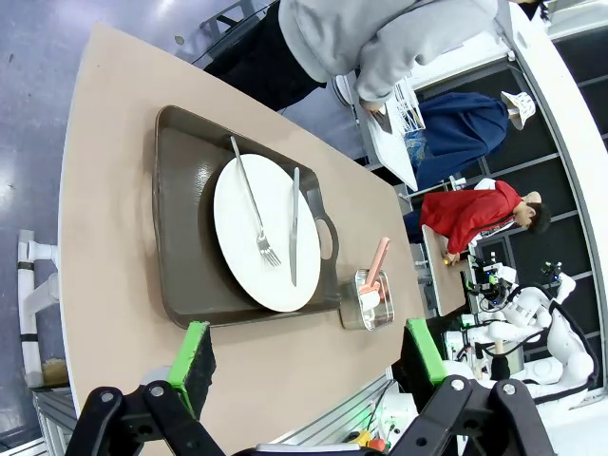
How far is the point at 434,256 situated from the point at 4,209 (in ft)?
7.83

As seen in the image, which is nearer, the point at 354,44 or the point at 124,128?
the point at 124,128

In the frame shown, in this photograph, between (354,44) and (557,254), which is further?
(557,254)

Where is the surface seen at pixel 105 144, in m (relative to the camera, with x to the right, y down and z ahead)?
(-0.228, -0.102, 0.345)

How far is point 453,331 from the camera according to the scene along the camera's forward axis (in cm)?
214.9

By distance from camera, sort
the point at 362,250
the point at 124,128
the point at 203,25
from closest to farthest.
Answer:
1. the point at 124,128
2. the point at 362,250
3. the point at 203,25

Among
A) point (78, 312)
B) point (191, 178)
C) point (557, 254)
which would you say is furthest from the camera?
point (557, 254)

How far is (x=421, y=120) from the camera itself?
72.95 inches

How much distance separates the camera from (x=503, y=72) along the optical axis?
14.246ft

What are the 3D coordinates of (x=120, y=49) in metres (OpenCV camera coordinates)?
(-0.253, -0.254, 0.383)

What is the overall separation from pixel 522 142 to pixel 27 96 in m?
5.48

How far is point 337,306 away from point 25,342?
94.4cm

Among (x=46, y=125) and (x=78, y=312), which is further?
(x=46, y=125)

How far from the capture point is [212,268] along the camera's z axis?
43.8 centimetres

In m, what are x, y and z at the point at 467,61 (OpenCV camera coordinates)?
(2.550, -2.664, 4.465)

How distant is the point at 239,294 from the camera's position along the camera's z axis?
18.31 inches

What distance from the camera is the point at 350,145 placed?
10.965 feet

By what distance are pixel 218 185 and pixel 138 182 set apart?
0.12 m

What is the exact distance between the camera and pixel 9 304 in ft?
2.57

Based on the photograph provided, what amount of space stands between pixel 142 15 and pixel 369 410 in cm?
216.5

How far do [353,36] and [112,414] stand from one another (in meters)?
1.01

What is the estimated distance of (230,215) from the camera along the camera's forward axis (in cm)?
47.5

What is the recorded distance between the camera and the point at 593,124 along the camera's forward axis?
3.41 m
